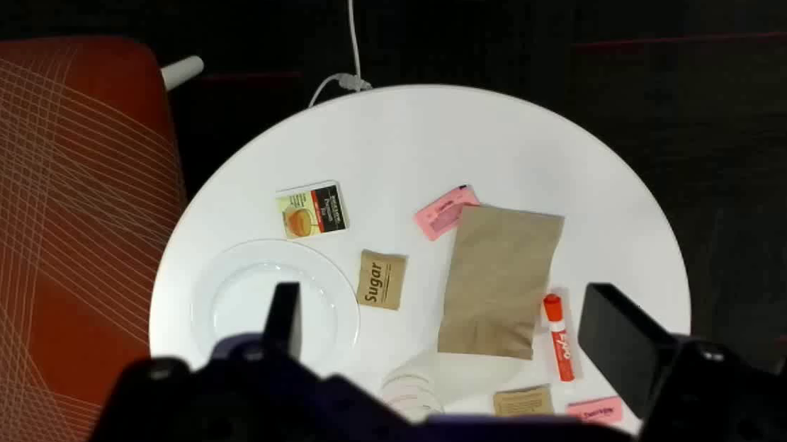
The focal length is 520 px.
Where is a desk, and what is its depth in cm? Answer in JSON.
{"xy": [409, 146], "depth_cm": 51.0}
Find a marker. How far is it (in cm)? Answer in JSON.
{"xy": [558, 338], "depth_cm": 56.5}
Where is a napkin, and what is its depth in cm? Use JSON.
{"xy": [501, 277], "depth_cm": 54.5}
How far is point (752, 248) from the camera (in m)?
1.327
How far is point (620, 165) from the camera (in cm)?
51.2
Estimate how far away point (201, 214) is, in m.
0.544
